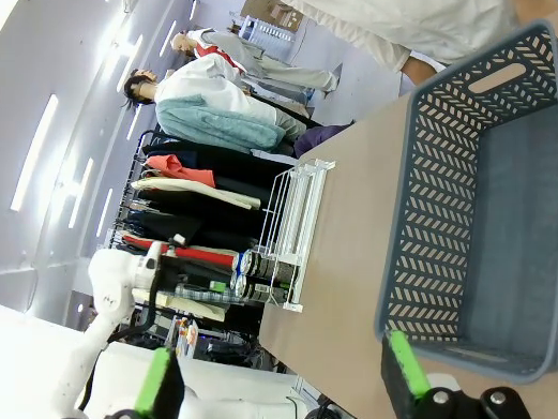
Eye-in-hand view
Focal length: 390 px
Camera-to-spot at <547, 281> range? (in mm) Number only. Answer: 341
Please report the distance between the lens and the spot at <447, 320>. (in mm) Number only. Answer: 446
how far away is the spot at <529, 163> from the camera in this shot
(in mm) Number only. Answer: 408
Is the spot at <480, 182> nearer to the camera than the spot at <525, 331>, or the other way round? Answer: spot at <525, 331>
